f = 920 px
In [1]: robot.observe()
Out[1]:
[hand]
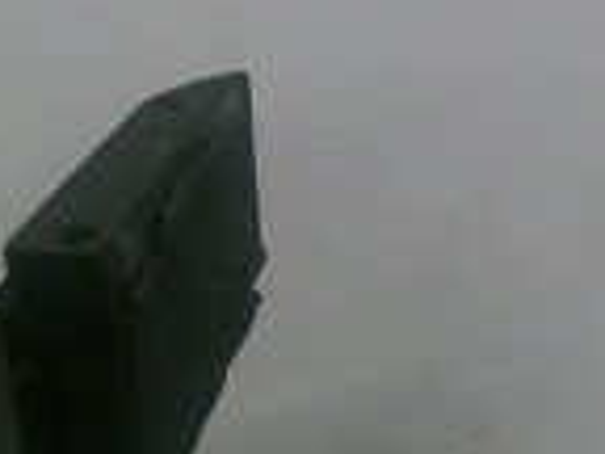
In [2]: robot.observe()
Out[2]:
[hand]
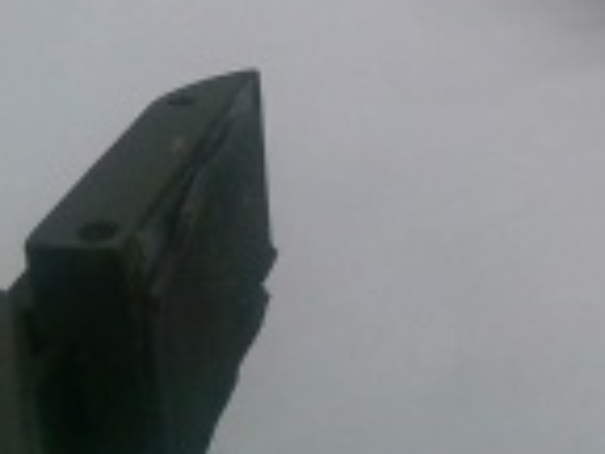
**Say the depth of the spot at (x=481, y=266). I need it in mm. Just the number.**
197

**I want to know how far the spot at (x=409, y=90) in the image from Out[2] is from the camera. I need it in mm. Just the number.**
232

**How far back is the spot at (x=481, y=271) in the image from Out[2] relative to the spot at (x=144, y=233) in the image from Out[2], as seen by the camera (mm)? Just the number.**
123

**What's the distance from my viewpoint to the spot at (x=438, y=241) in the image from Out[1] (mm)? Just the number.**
149

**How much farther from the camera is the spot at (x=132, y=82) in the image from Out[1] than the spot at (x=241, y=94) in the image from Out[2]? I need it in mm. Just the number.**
76

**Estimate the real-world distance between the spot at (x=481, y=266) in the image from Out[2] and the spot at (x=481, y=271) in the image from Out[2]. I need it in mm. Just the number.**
1

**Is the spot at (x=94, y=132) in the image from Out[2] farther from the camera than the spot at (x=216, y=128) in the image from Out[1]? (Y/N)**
Y

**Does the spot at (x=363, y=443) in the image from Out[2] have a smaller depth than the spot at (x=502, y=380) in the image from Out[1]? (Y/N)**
N

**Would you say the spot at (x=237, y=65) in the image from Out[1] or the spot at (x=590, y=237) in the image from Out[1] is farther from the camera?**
spot at (x=237, y=65) in the image from Out[1]

